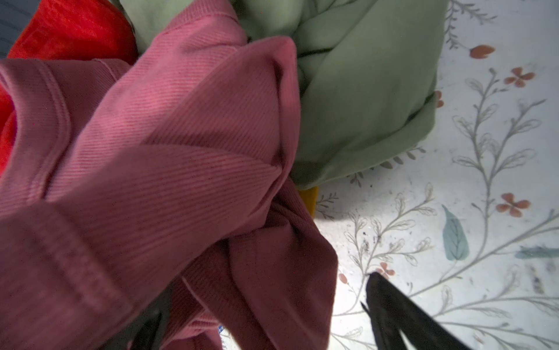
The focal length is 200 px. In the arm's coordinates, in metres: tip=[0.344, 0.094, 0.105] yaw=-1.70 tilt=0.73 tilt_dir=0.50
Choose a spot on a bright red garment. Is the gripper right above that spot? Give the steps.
Bright red garment: at (74, 29)
Where the gripper would land: (316, 240)
Offset right in the image ≈ -0.129 m
Offset up in the image ≈ 0.144 m
Image right, in the arm's axes = (cos(yaw), sin(yaw)) = (cos(-1.70), sin(-1.70)) = (-0.129, -0.992)
Image up, in the arm's axes = (-sin(yaw), cos(yaw)) = (0.992, -0.129)
Move = offset right × image right + offset up × image up = -0.129 × (-0.129, -0.992) + 0.144 × (0.992, -0.129) = (0.159, 0.109) m
Goal = tip + move = (0.344, 0.094) + (0.159, 0.109) = (0.503, 0.203) m
Distance to move = √(0.159² + 0.109²) = 0.193 m
Lined up (within 0.02 m)? 0.193 ≥ 0.02, so no
